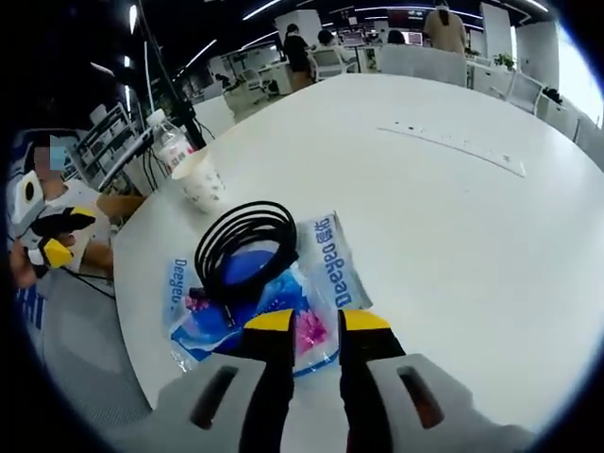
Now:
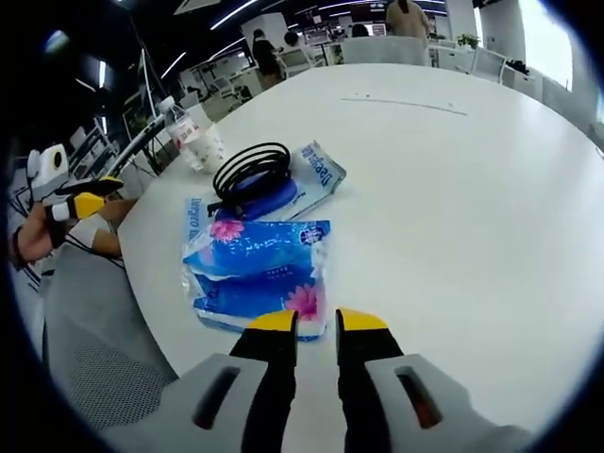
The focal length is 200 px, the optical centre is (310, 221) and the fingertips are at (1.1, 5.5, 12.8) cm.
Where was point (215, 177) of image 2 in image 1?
[199, 248]
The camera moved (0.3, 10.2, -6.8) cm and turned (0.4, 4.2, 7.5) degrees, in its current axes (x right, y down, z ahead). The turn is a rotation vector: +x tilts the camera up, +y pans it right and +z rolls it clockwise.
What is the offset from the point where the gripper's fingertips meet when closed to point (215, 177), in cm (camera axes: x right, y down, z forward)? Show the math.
In image 1: (199, 248)
Lens distortion: too large to triangulate
Depth by eye ≈ 23.7 cm
Right of the camera ≈ -12.4 cm
Down from the camera ≈ -5.7 cm
From the fingertips = (right, down, depth) − fingertips = (-12.4, -5.7, 23.7) − (1.1, 5.5, 12.8) = (-13.5, -11.2, 10.9) cm
Would the fingertips close on that exact spot? no
